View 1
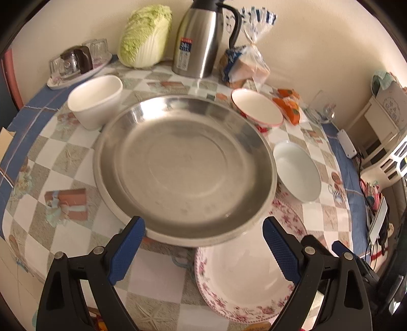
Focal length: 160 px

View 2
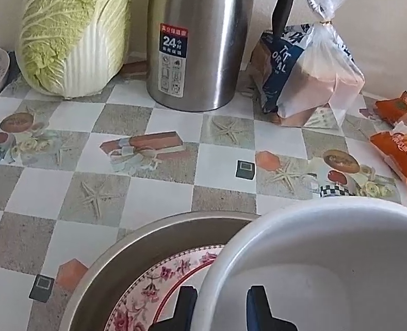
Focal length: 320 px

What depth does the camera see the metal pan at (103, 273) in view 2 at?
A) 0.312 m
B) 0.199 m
B
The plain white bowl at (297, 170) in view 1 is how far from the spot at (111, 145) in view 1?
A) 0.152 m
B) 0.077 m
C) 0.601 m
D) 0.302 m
D
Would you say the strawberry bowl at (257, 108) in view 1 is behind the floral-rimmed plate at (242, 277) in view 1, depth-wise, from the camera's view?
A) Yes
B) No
A
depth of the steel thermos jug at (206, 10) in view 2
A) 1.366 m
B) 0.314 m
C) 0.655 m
B
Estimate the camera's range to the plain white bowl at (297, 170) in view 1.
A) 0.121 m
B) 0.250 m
B
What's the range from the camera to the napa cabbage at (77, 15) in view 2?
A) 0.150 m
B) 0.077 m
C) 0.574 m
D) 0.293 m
D
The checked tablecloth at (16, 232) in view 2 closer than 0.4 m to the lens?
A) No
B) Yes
B
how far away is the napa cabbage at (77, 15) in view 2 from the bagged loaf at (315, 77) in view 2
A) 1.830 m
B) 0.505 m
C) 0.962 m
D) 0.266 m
D
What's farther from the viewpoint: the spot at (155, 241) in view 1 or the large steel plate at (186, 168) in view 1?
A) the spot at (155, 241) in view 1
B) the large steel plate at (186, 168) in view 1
B
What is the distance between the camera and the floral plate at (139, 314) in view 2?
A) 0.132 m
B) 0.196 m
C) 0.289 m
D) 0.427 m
B
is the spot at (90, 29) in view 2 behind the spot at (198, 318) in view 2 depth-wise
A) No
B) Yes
B
